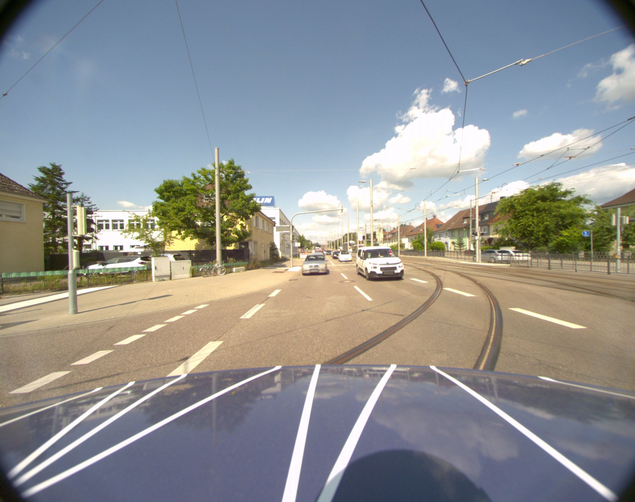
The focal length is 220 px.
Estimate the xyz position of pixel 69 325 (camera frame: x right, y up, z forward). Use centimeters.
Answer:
(-664, -191, 594)

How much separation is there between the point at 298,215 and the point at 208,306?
1486 cm

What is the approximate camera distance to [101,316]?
6.70m

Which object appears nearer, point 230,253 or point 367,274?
point 367,274

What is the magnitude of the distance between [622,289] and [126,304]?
17.8 metres

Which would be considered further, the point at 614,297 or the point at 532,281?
the point at 532,281

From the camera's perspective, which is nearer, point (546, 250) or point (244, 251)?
point (244, 251)

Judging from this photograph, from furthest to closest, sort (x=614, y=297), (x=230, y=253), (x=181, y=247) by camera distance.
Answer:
(x=181, y=247) > (x=230, y=253) > (x=614, y=297)

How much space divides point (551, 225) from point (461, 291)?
29848 mm

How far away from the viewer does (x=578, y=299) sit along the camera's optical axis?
6.42 meters

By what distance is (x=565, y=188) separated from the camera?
94.4 feet

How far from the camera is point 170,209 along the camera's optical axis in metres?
14.1

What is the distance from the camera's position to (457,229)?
5160cm

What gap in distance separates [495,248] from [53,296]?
46.8 m

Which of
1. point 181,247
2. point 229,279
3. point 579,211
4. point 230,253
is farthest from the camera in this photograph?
point 579,211

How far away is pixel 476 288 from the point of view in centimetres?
854

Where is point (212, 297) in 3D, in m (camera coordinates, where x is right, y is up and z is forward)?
(-4.28, -1.79, 8.96)

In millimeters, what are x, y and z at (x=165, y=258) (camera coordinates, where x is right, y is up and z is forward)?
(-10460, -333, 15209)

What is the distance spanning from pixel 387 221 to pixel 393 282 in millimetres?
25175

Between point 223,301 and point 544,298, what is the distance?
417 inches

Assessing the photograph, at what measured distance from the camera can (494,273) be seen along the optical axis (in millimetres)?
13264

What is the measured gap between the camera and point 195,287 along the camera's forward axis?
1147 centimetres

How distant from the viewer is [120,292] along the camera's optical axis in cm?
1039
